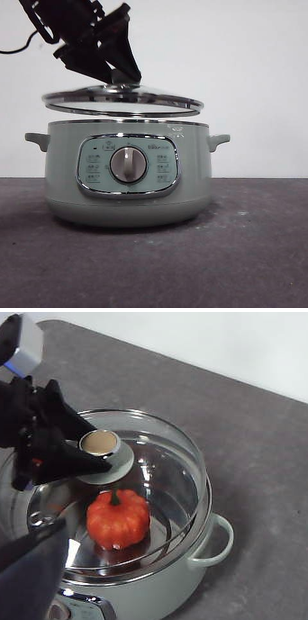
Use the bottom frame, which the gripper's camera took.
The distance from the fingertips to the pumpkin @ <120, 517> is 40 centimetres.
